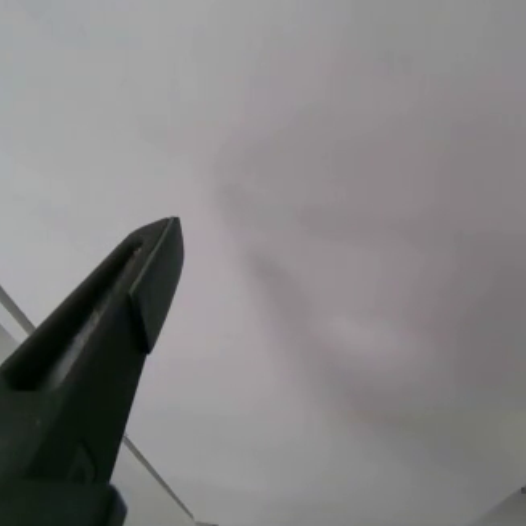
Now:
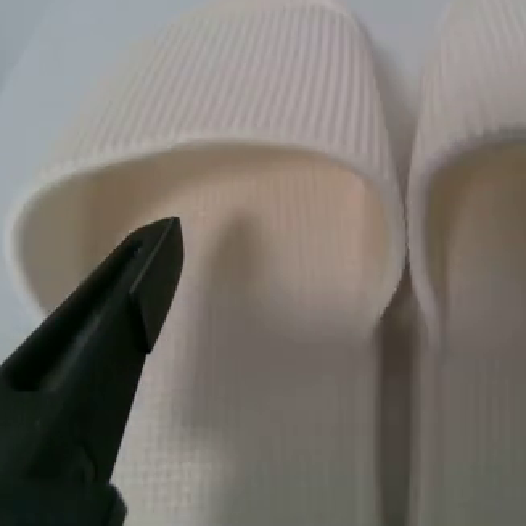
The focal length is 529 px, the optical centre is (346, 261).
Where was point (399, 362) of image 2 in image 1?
out of view
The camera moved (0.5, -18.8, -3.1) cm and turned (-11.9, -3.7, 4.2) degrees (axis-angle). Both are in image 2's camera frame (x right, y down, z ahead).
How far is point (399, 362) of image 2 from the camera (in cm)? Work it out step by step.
Match in image 1: out of view, so can't triangulate
Depth ≈ 16.0 cm
